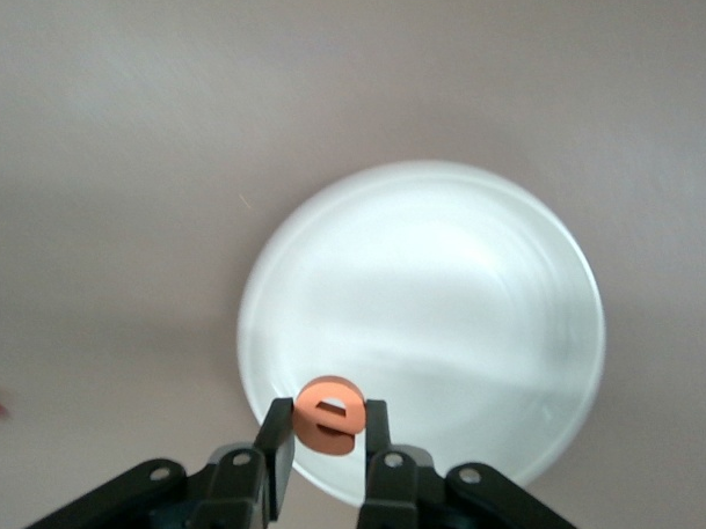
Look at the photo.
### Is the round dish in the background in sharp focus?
No, it looks soft and slightly blurred.

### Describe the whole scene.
A black two-fingered gripper holds a small orange piece shaped like a letter e. Beneath it, a round white dish sits on a plain, pale greyish-beige surface. A small reddish bit of something is just visible at the left edge.

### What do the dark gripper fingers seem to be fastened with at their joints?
Metal screws or bolts

### Is the surface at (506, 484) more remote from the camera than the beige plate at (422, 333)? Reply YES or NO.
NO

### Measure how far the beige plate at (422, 333) and the surface at (369, 406) are from each other.
About 11.7 centimetres apart.

### Give an estimate of the distance between the surface at (390, 198) and the surface at (506, 484).
Roughly 16.0 centimetres.

